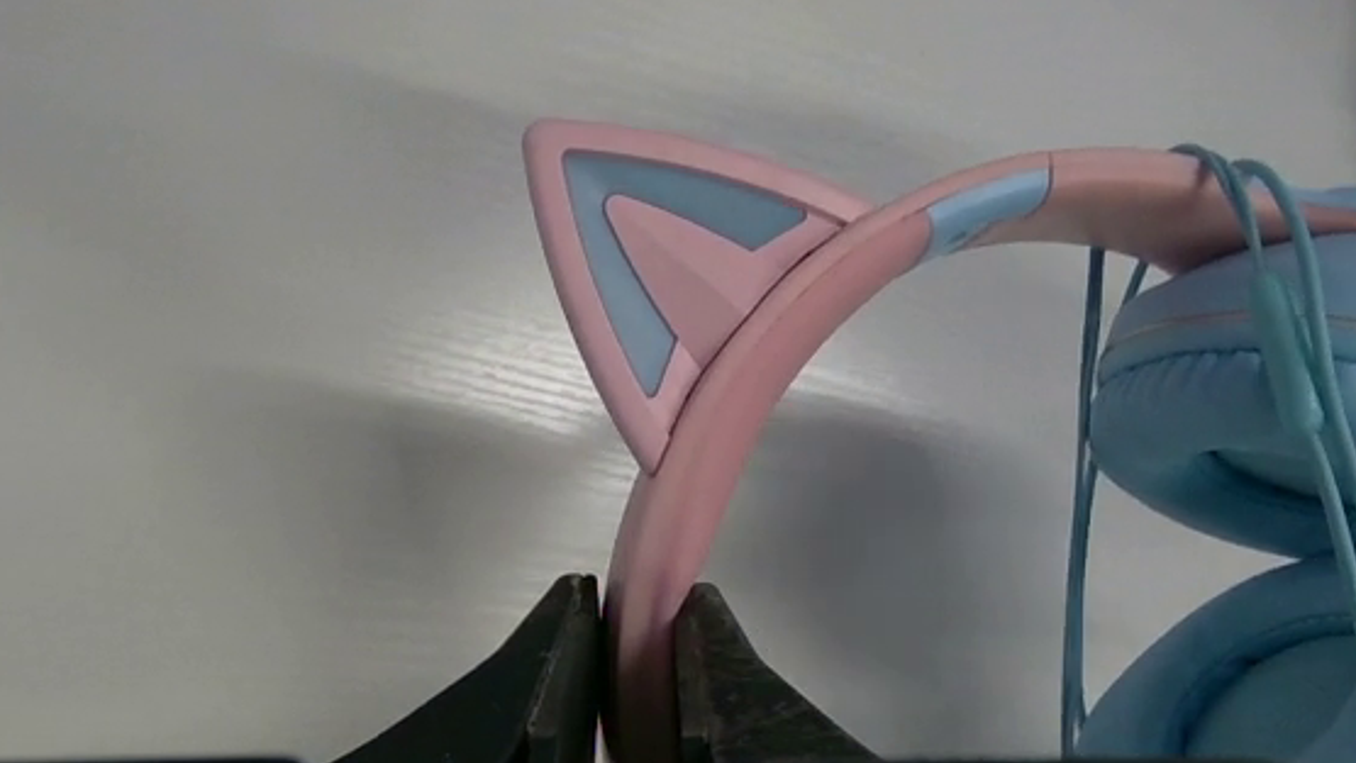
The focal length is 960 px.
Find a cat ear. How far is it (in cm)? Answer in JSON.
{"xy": [667, 235], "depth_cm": 13.0}
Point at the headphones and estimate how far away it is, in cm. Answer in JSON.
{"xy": [1264, 396], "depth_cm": 14.4}
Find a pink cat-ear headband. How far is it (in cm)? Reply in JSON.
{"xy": [706, 262], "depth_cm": 13.1}
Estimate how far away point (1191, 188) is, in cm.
14.8
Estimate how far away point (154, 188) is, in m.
0.202
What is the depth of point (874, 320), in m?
0.261
